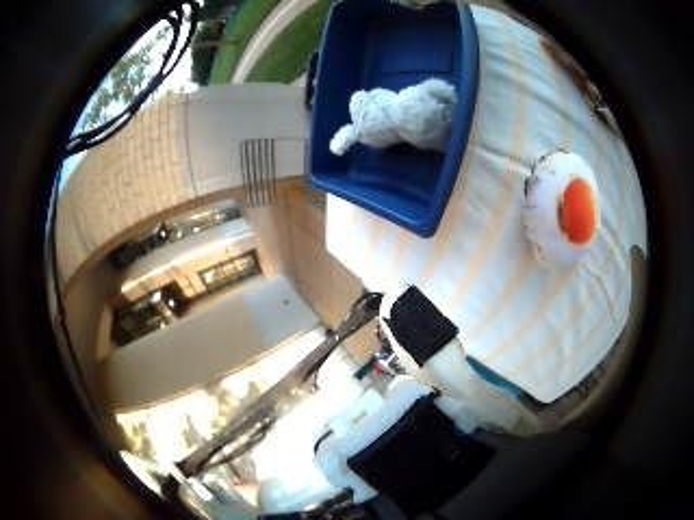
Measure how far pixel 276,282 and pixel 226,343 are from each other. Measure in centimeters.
About 194.8 centimeters.

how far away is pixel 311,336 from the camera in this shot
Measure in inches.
About 122.1 inches.

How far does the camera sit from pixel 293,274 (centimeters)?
About 356.2 centimeters.

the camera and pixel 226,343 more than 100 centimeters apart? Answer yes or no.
Yes.

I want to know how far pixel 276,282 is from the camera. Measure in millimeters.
About 4127 millimeters.

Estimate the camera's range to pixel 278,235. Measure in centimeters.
About 343.7 centimeters.

